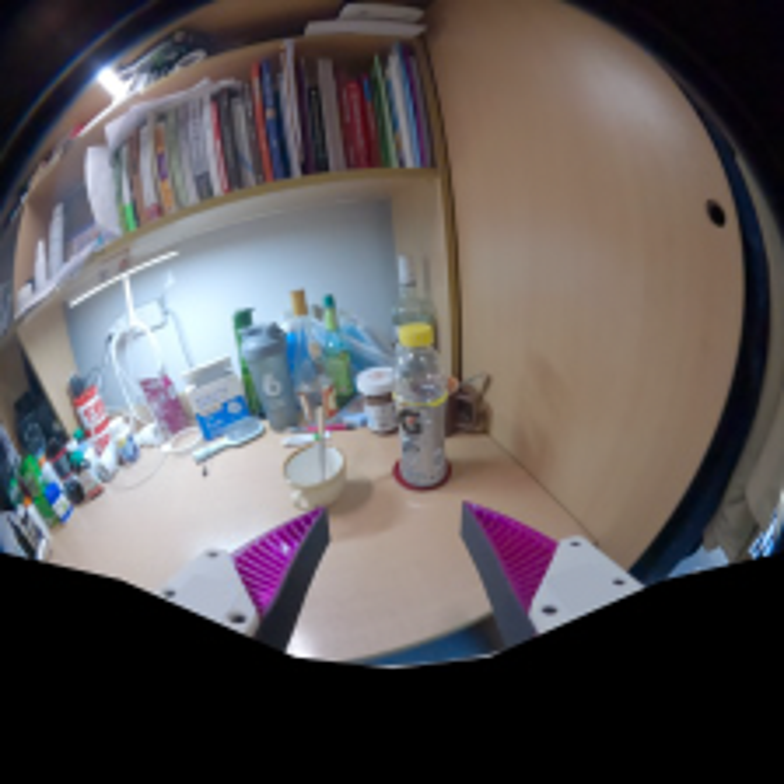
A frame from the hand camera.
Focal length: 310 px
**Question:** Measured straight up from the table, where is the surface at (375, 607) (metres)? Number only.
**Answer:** 0.000

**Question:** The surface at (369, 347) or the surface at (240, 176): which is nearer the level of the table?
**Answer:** surface at (369, 347)

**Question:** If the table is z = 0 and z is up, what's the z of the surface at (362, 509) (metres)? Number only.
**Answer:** 0.000

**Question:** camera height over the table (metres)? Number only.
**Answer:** 0.350

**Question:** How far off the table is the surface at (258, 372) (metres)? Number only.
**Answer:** 0.147

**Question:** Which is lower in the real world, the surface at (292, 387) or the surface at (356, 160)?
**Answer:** surface at (292, 387)

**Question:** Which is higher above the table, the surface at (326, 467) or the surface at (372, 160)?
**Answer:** surface at (372, 160)

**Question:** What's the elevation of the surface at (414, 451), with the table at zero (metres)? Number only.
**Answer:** 0.075

